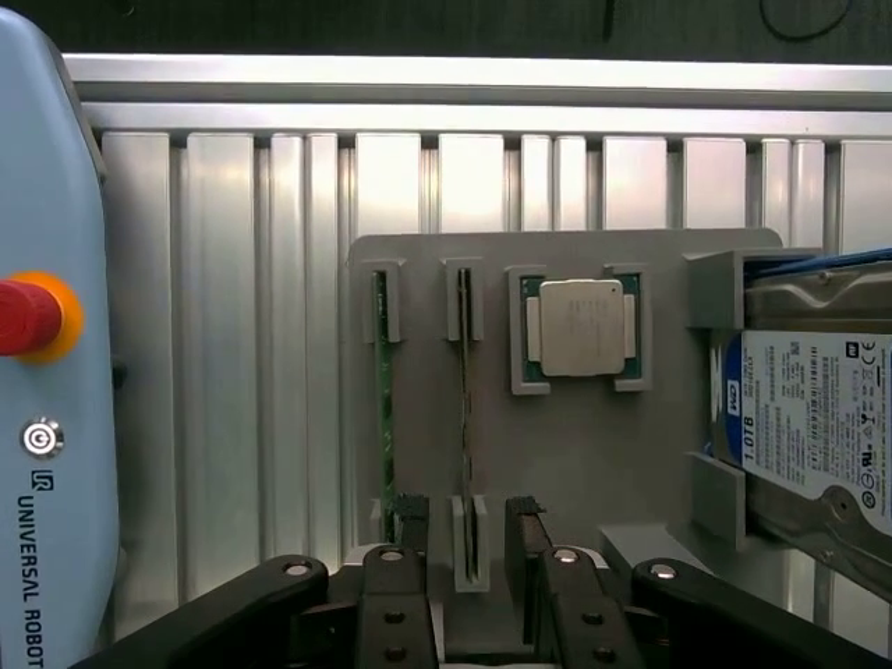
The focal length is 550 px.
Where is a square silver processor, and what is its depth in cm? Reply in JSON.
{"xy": [580, 310], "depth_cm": 24.5}
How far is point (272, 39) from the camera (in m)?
1.098
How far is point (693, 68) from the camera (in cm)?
26.7
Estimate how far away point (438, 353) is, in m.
0.257
